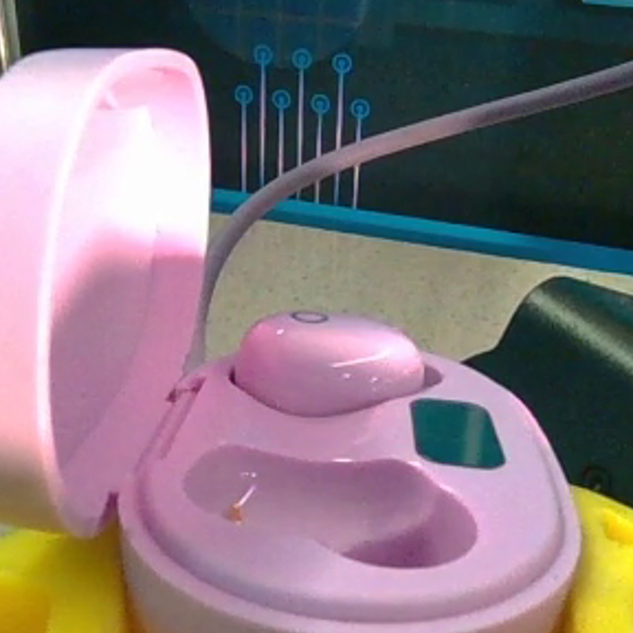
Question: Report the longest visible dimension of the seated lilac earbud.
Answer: ~0.8 inches

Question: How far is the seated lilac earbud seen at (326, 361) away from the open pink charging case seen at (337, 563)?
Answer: ~1.1 inches

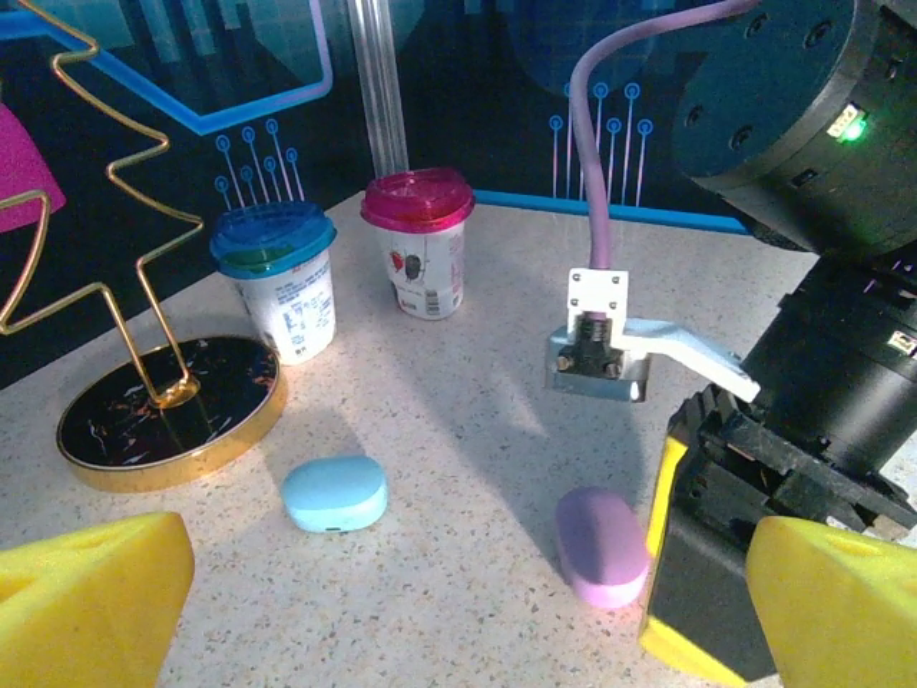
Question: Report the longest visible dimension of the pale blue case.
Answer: ~2.3 inches

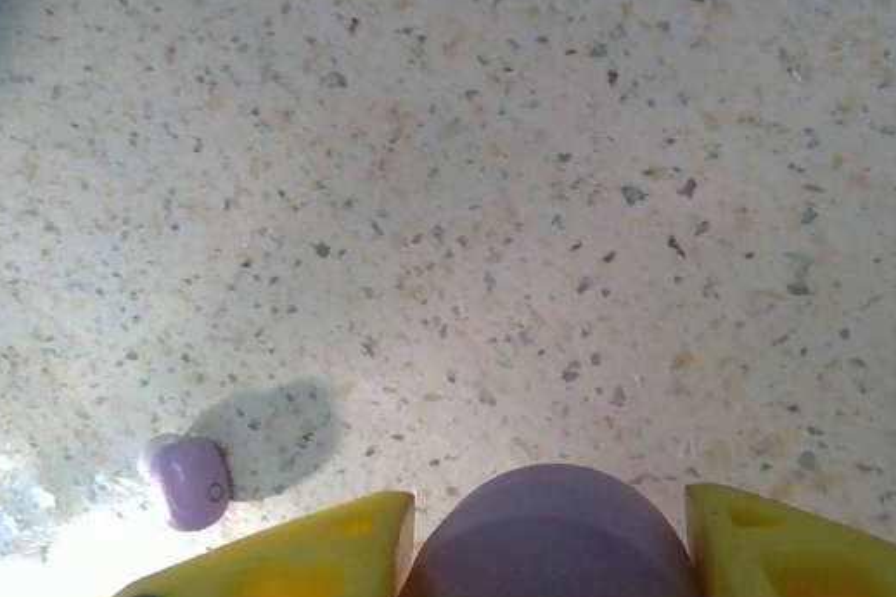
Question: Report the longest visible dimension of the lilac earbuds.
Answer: ~0.9 inches

